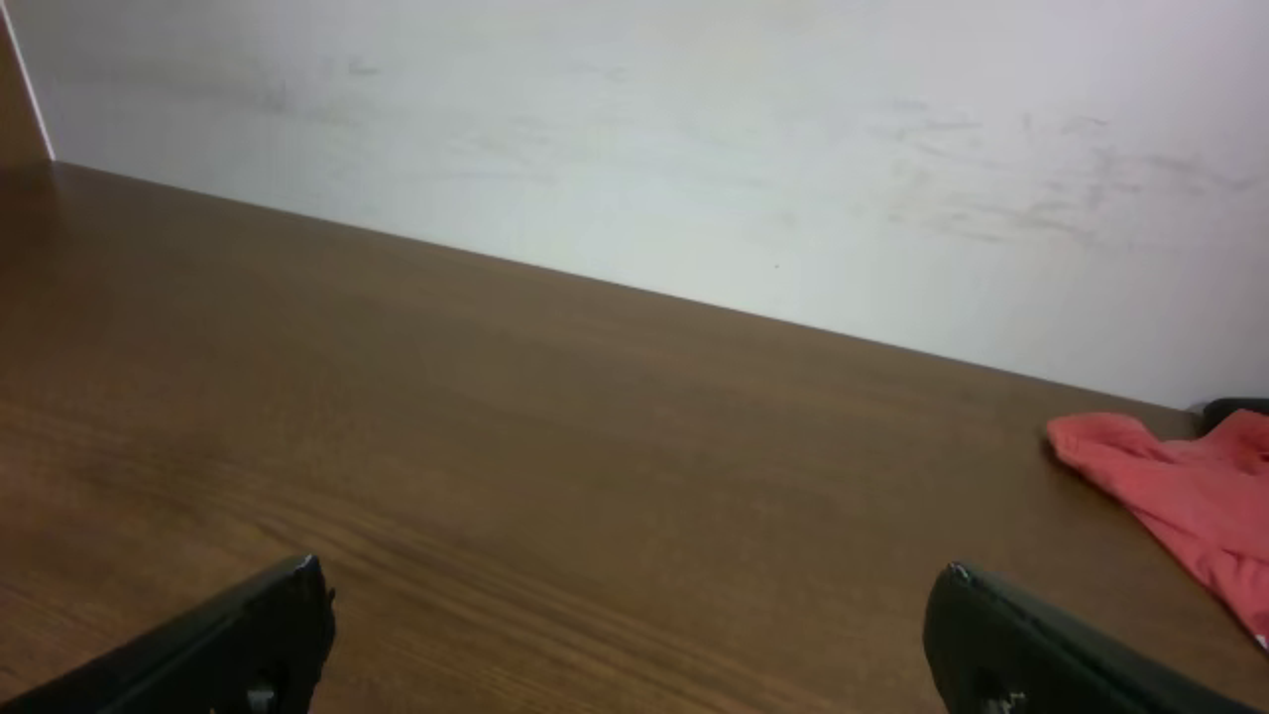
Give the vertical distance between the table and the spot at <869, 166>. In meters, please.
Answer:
Its height is 0.154 metres.
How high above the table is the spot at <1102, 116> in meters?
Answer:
Its height is 0.216 metres.
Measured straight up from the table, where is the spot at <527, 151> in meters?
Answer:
Its height is 0.117 metres.
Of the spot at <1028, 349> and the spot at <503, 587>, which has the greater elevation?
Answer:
The spot at <1028, 349> is higher.
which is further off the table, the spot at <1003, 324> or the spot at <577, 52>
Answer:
It's the spot at <577, 52>.
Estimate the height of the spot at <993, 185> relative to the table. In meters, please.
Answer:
It's 0.155 metres up.
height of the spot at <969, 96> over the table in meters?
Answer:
Its height is 0.218 metres.
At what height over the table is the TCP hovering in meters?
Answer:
I'd estimate 0.178 metres.
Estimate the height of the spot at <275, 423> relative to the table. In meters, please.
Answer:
Its height is 0.000 metres.
